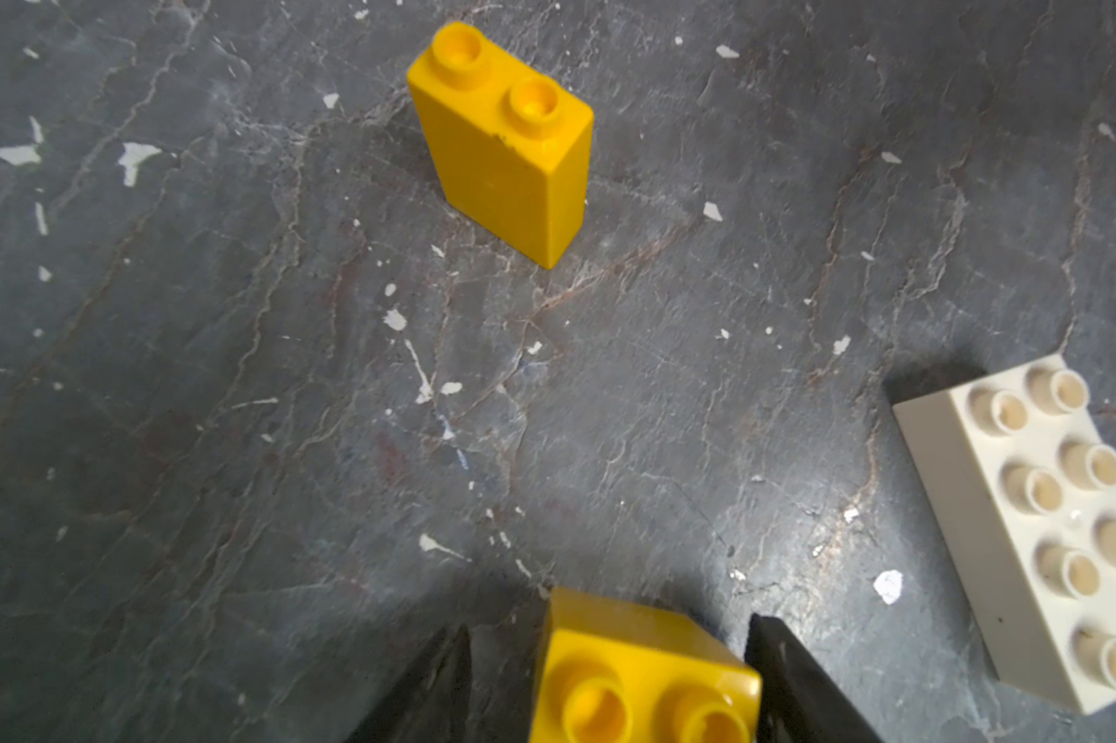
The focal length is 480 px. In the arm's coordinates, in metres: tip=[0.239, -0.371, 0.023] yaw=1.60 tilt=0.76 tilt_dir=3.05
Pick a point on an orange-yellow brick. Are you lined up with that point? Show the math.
Orange-yellow brick: at (646, 698)
Where the gripper would land if lowered vertically: (610, 654)
Error right in the picture ≈ 0.002 m
Error up in the picture ≈ 0.001 m
Picture right, in the arm's axes = (cos(yaw), sin(yaw)) = (cos(1.60), sin(1.60)) = (-0.029, 1.000)
Picture up, in the arm's axes = (-sin(yaw), cos(yaw)) = (-1.000, -0.029)
Move = error right · picture right + error up · picture up = 0.002 · (-0.029, 1.000) + 0.001 · (-1.000, -0.029) = (-0.001, 0.002) m
Goal = tip + move = (0.239, -0.371) + (-0.001, 0.002) = (0.238, -0.369) m
Length of the move = √((-0.001)² + 0.002²) = 0.002 m
Lined up (within 0.02 m)? 0.002 < 0.02, so yes
